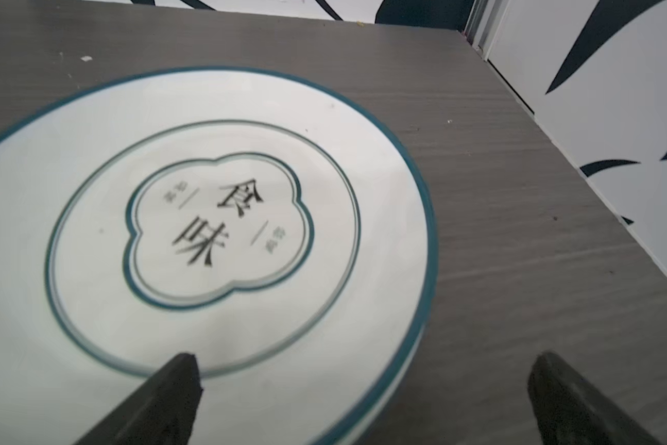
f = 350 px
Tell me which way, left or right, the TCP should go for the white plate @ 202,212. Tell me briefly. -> Left!
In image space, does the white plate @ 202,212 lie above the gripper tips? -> Yes.
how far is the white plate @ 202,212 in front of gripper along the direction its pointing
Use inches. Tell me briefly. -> The white plate @ 202,212: 3.1 in.
